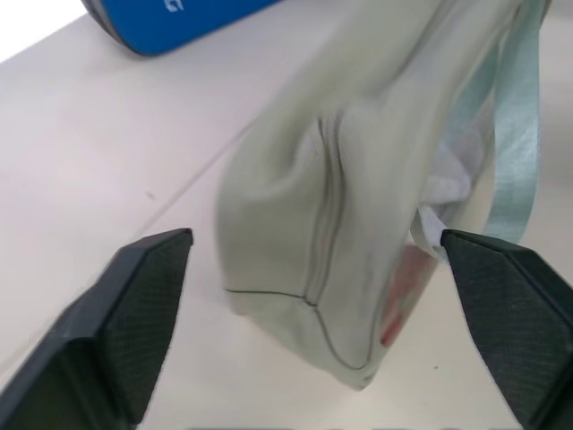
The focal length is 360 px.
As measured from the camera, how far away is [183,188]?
295 mm

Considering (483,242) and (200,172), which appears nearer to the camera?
(483,242)

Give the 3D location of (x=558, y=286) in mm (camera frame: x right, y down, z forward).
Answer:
(51, 13, 66)

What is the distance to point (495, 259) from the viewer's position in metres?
0.078

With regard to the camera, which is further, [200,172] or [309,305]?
[200,172]

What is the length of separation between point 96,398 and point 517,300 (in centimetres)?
8.1

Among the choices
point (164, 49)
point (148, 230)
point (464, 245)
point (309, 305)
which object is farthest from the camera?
point (164, 49)

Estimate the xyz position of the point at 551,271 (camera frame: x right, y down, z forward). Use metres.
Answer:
(0.053, 0.011, 0.070)

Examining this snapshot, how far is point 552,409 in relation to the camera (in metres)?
0.063

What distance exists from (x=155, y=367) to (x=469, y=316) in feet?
0.251

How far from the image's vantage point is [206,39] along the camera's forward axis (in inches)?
17.07

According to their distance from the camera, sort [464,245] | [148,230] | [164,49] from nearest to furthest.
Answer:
[464,245] → [148,230] → [164,49]

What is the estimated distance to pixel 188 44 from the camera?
0.432 metres

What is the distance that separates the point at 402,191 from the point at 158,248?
0.215ft

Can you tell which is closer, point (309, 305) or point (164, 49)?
point (309, 305)

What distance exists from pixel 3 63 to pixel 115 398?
0.564m

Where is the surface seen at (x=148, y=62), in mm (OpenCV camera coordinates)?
(-166, -184, 415)

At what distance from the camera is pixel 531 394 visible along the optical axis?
66 mm

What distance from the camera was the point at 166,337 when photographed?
3.25 inches

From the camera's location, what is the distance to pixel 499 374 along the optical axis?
76mm

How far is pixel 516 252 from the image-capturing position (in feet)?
0.249

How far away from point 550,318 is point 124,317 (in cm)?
7.6

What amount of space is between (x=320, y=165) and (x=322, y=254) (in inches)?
1.33
